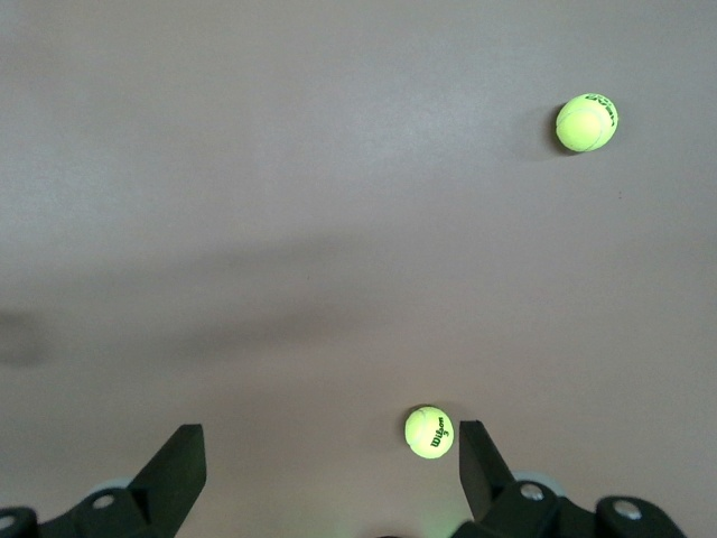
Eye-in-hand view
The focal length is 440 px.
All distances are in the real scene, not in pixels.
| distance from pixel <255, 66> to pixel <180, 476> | 20.3 inches. |
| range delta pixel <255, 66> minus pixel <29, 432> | -4.3 inches. |
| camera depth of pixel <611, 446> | 25.6 inches. |
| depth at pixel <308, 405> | 24.9 inches. |
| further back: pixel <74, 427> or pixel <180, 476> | Pixel <74, 427>. |
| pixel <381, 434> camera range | 25.3 inches. |
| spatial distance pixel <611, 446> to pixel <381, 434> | 13.7 inches. |
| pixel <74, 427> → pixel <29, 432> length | 2.7 inches. |
